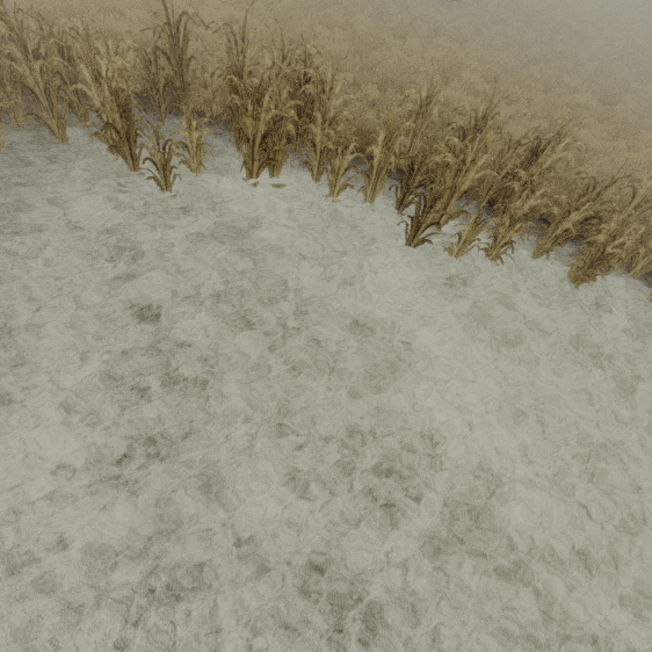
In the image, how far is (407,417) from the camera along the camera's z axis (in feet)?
15.6

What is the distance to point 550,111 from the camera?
428 inches

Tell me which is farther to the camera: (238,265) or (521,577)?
(238,265)

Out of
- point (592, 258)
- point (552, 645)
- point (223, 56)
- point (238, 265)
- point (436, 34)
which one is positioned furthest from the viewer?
point (436, 34)

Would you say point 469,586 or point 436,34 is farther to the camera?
point 436,34

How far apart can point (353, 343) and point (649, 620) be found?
4.31m

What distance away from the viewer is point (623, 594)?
4009 millimetres

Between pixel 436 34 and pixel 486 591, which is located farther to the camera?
pixel 436 34

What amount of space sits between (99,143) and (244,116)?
2967 millimetres

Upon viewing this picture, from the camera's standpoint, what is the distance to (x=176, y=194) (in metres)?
6.39

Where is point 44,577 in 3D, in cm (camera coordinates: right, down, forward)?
(-235, 210, 312)

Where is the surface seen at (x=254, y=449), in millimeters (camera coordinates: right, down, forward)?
(-792, 1370, 4132)

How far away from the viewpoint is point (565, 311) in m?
6.41

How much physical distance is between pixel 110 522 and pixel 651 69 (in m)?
26.2

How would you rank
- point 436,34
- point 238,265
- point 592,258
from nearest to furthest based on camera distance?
point 238,265 < point 592,258 < point 436,34

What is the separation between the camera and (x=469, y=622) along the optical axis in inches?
141

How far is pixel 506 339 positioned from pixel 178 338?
15.9ft

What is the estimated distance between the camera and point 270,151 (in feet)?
20.8

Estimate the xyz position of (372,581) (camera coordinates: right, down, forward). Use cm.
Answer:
(45, 247, 362)

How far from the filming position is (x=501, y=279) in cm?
664

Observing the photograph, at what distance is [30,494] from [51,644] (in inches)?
47.9

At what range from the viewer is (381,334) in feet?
17.9

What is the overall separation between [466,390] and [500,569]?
2.07 metres
